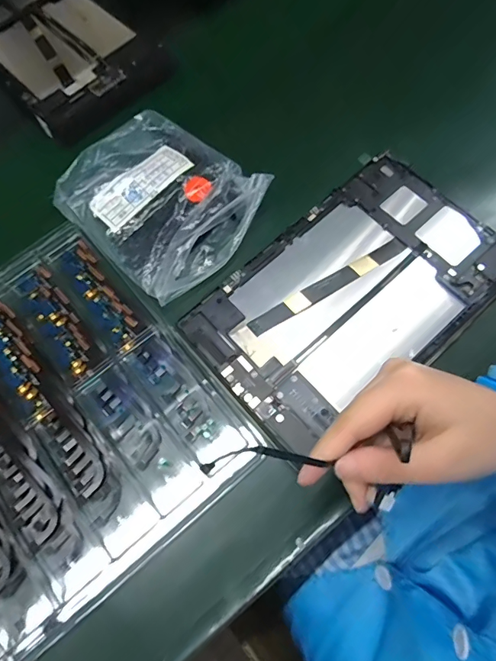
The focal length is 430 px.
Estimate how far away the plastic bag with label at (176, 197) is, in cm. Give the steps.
Endpoints: (90, 145), (227, 262)
Physical size ≈ 16.4 cm
Size in pixels = √((227 - 90)² + (262 - 145)²) = 180 px
Depth = focal length × physical size / size in pixels = 430 × 16.4 / 180 = 39.2 cm
